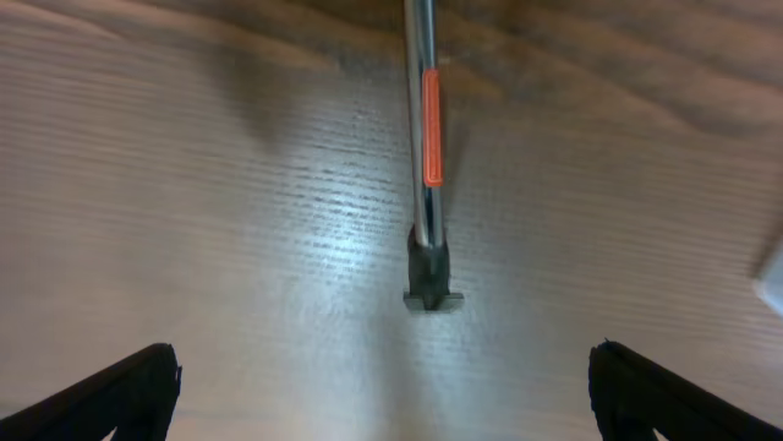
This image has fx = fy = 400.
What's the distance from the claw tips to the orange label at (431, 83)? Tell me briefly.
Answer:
The orange label at (431, 83) is located 8.7 centimeters from the end effector's fingertips.
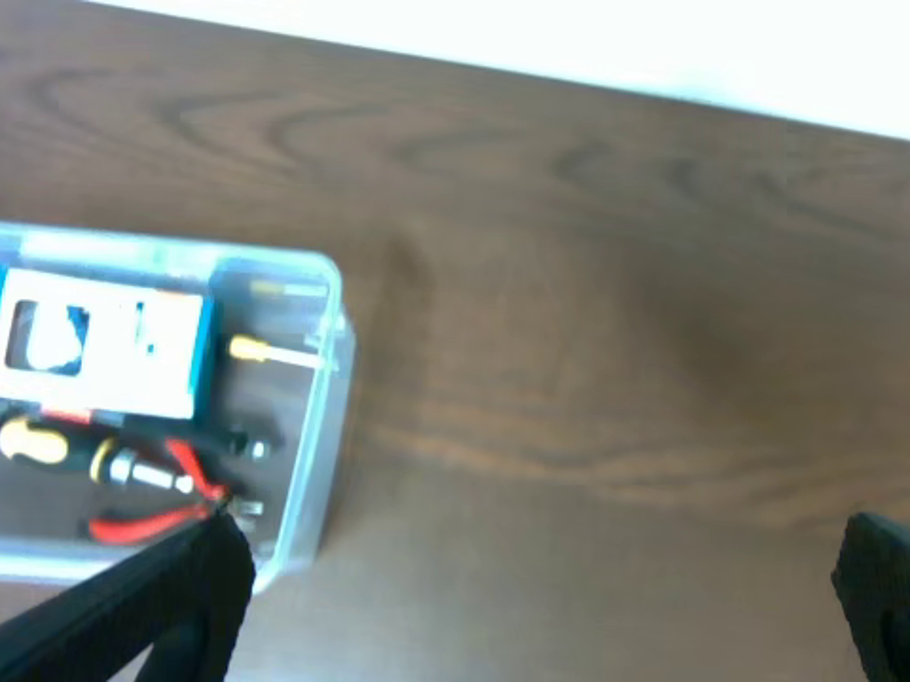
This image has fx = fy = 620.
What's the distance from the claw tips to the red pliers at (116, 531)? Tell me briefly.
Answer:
The red pliers at (116, 531) is located 40.1 centimeters from the end effector's fingertips.
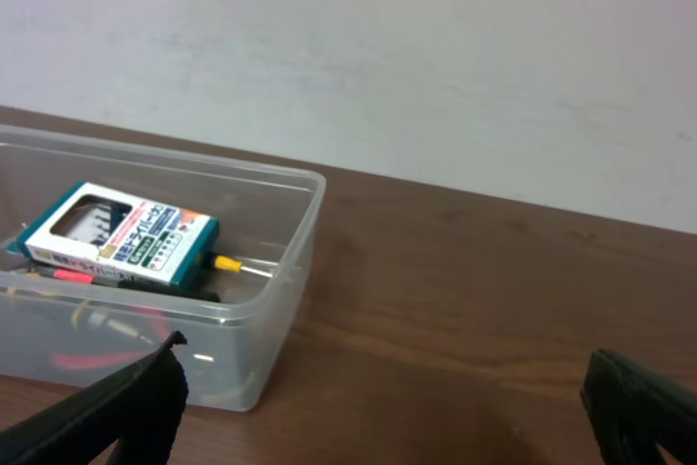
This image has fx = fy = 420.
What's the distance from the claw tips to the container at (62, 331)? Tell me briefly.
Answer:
The container at (62, 331) is located 23.4 centimeters from the end effector's fingertips.
